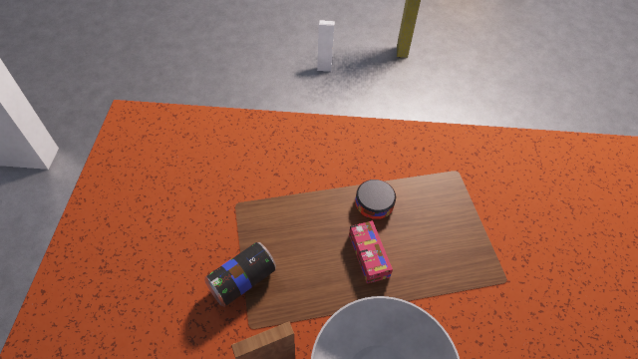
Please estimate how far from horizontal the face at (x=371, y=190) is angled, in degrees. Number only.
0
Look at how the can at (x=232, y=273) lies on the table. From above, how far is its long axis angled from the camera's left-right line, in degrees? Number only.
40
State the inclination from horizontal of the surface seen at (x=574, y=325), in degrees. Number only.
0
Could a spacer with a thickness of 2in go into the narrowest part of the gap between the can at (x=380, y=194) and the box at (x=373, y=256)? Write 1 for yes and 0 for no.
0
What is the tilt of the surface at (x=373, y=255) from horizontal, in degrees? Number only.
0
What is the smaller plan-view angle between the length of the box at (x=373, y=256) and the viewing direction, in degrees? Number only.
18
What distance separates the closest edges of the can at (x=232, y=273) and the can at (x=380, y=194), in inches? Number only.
9
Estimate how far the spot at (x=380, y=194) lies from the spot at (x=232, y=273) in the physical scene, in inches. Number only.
14
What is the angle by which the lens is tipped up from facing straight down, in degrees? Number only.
36
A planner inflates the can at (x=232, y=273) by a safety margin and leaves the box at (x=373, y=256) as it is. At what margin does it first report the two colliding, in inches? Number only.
6
